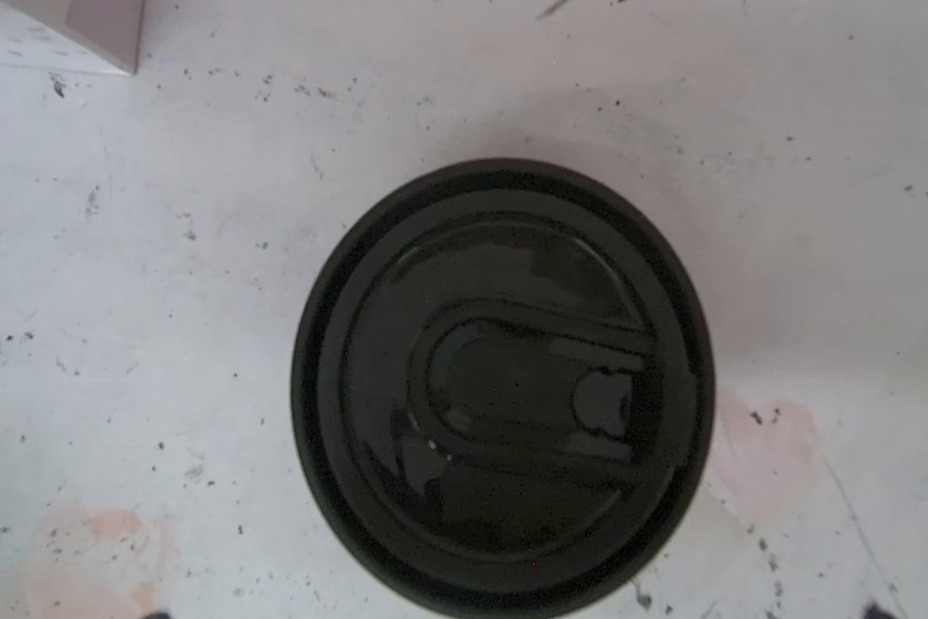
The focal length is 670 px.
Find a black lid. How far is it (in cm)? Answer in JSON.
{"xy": [503, 361], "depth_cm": 14.1}
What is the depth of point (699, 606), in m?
0.18
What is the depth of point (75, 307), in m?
0.18
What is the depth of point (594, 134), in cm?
18.3
